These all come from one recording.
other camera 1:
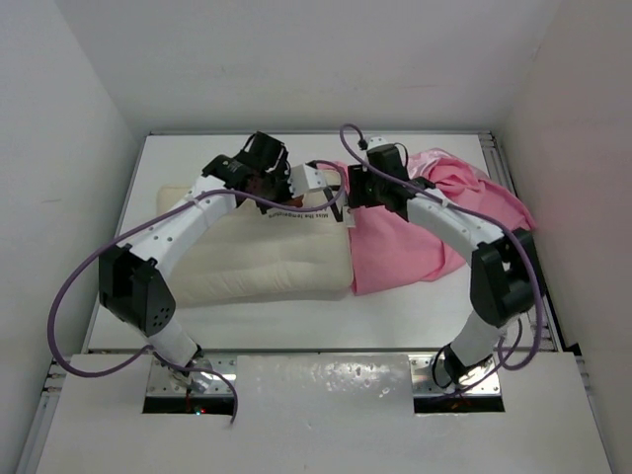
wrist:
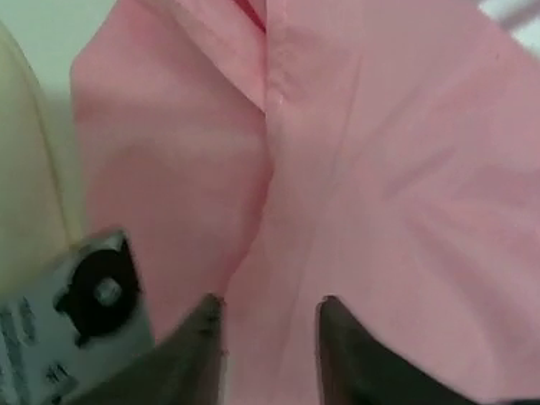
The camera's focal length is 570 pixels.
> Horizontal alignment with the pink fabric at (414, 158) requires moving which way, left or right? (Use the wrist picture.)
right
